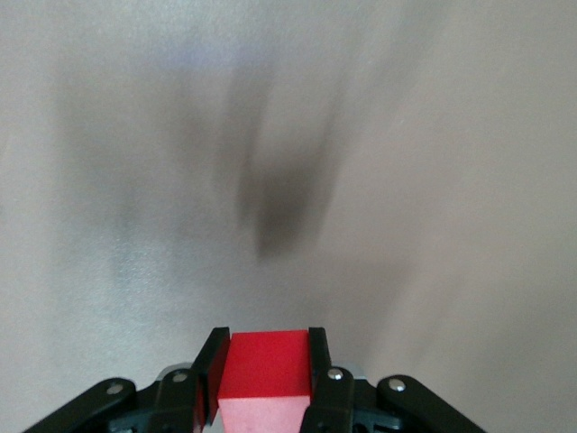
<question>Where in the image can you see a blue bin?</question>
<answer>I don't see a blue bin.</answer>
<question>Locate a red cube and estimate the distance from the camera (cm).</question>
<answer>column 265, row 366, 13.8cm</answer>
